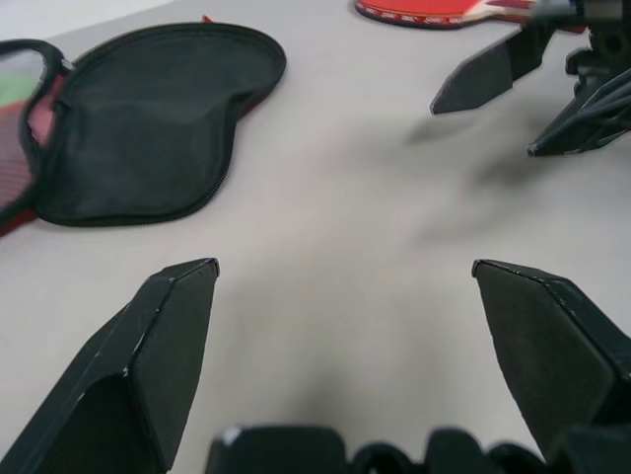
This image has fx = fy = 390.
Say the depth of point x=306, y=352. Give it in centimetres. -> From the lens, point x=306, y=352 is about 15.2cm away.
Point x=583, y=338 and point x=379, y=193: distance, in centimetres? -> Going straight from point x=583, y=338 to point x=379, y=193 covers 15.7cm.
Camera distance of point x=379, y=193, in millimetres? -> From the viewpoint of this photo, point x=379, y=193 is 214mm away.
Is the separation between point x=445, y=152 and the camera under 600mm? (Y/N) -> Y.
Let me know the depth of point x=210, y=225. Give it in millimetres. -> The z-distance from the camera to point x=210, y=225 is 205mm.
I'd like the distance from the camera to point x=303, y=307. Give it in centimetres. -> The depth of point x=303, y=307 is 16.7cm.
